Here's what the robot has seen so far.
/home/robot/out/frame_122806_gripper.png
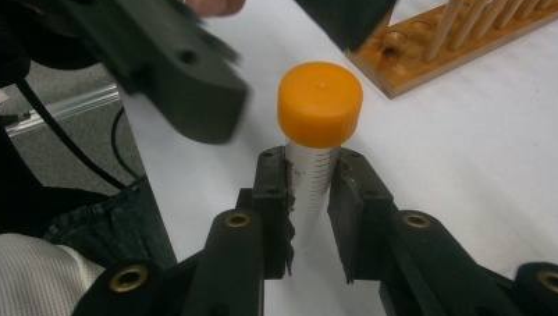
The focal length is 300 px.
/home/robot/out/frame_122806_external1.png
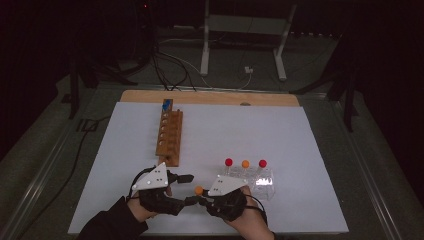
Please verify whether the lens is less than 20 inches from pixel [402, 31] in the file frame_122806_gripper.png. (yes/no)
yes
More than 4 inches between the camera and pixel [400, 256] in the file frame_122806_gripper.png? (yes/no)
no
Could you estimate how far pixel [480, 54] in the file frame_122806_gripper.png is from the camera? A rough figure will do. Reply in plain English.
About 11 inches from the camera.
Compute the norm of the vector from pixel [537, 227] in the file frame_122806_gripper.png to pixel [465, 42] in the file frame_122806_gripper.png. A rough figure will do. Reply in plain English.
Around 7 inches, point to point.
